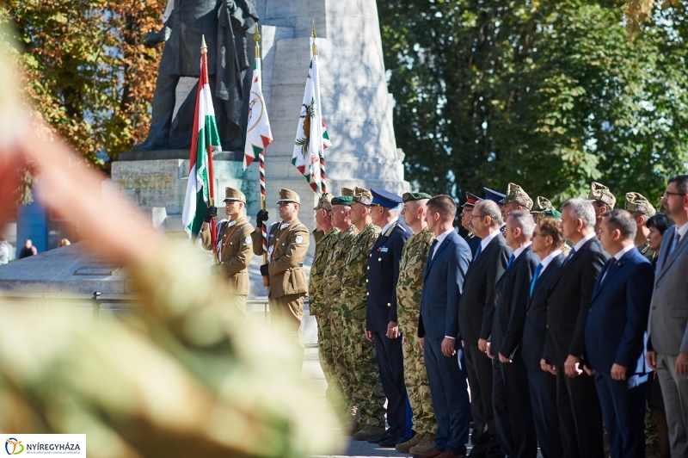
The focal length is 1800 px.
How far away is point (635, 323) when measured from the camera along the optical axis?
9.80m

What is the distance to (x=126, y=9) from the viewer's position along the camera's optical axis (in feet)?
139

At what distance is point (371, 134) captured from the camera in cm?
2604

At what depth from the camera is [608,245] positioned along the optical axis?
9993 millimetres

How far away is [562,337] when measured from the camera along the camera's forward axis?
10.4m

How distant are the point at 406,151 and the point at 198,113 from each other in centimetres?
2934

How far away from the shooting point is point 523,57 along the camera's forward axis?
4998 cm

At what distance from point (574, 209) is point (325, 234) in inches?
238

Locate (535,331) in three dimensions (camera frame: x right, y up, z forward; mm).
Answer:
(1137, -606, 10722)

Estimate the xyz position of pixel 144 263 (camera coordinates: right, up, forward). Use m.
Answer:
(-0.20, -0.03, 1.76)

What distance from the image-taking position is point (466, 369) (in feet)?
42.3

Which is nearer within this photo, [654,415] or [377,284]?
[654,415]

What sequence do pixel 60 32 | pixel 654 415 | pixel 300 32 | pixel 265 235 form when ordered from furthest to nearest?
pixel 60 32, pixel 300 32, pixel 265 235, pixel 654 415

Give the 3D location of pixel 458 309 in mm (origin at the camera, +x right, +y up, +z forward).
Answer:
(766, -536, 12038)

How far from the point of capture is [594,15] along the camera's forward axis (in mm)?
45179

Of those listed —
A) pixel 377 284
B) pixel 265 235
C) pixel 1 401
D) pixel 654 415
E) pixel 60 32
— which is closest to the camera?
pixel 1 401

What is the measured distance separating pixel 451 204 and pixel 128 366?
35.5 ft

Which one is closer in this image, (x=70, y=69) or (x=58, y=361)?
(x=58, y=361)

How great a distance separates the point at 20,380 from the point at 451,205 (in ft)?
35.7

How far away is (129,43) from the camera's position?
44197mm

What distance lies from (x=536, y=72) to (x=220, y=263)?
2662cm

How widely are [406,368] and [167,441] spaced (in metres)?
11.5

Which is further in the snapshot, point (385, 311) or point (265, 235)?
point (265, 235)
